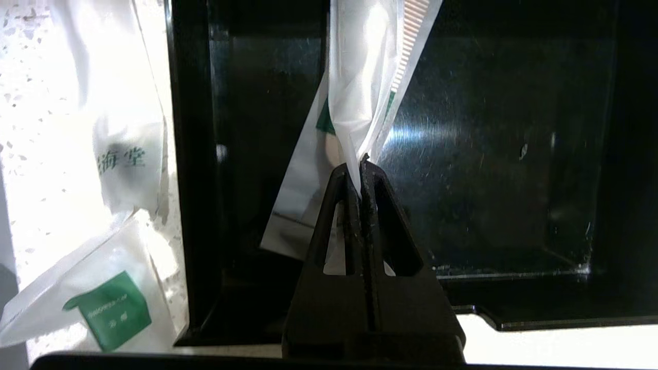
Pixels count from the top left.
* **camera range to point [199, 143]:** 13.7 centimetres
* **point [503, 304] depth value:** 14.9 centimetres
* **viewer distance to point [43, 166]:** 16.3 centimetres
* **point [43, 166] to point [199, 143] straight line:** 9.2 centimetres
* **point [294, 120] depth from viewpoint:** 15.7 centimetres
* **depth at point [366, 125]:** 12.5 centimetres
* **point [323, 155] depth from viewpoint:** 15.6 centimetres
